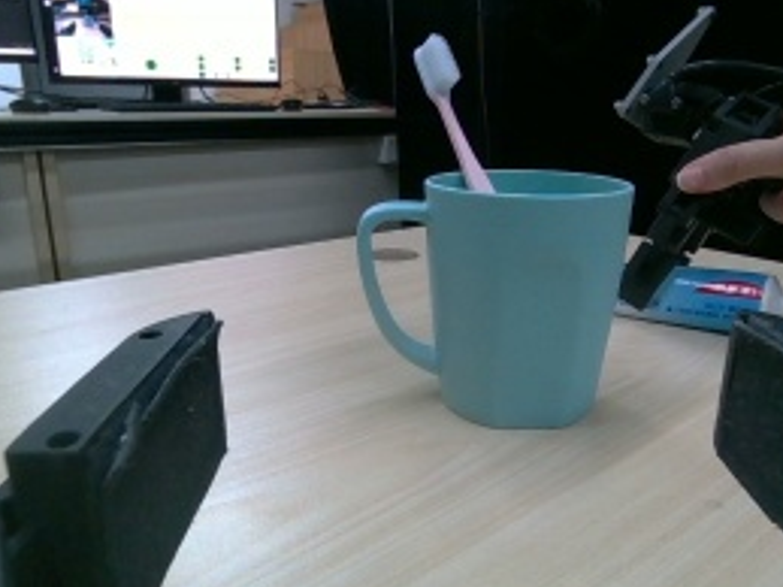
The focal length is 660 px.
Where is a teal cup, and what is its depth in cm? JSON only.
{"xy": [527, 243], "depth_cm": 24.6}
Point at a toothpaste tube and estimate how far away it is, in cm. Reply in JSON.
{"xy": [705, 298], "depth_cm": 38.5}
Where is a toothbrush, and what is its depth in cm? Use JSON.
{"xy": [433, 55], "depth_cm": 31.2}
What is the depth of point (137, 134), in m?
1.140
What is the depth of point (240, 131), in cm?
124.4
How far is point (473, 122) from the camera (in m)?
1.585
